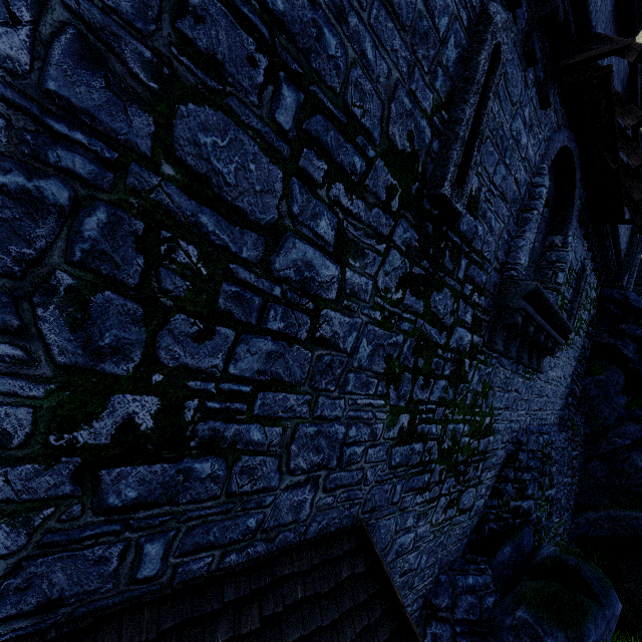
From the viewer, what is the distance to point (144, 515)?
232 centimetres

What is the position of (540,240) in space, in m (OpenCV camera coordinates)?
(5.60, -2.06, 8.20)

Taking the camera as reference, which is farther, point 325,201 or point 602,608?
point 602,608

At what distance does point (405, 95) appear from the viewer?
335 cm

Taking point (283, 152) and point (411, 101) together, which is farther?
point (411, 101)

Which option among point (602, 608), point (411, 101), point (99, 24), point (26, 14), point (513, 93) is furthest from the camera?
point (602, 608)

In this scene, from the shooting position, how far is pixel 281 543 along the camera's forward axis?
3.33 m

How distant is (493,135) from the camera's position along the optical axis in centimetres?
478

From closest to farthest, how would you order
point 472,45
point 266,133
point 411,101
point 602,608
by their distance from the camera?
point 266,133 < point 411,101 < point 472,45 < point 602,608

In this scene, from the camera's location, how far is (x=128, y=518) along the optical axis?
2244 millimetres

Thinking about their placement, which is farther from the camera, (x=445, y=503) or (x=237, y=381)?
(x=445, y=503)

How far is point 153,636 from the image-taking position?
7.77 feet

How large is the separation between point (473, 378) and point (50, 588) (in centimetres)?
611

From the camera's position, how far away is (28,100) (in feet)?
5.11

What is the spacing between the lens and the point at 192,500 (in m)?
2.55

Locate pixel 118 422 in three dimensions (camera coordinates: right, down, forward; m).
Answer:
(-1.31, 0.66, 2.09)

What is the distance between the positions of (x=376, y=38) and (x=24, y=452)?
4.13 m

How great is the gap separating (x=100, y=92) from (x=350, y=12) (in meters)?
2.21

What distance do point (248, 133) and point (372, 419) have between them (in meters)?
3.32

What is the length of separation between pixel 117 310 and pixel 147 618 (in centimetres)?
232

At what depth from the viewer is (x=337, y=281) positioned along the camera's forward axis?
3.18m

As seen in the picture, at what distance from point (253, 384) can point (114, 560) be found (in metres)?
1.50

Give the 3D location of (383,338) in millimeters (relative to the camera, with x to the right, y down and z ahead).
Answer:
(756, 212, 3871)
